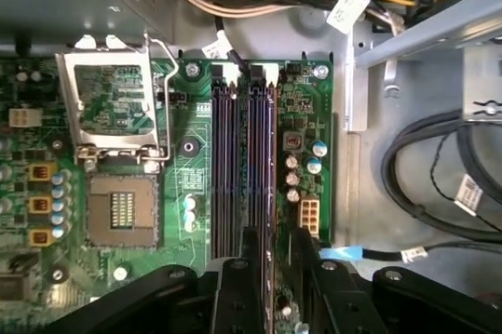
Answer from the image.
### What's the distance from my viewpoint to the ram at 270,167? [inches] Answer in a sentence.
Along the camera's viewing axis, the ram at 270,167 is 7.7 in out.

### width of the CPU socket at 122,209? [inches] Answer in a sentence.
Side to side, the width of the CPU socket at 122,209 is about 1.6 in.

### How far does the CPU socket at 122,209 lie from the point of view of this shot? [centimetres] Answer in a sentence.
The camera sees the CPU socket at 122,209 at a depth of 20.7 cm.

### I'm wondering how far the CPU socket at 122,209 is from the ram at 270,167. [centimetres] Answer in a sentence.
Taking depth into account, the ram at 270,167 and the CPU socket at 122,209 are 8.8 cm apart.

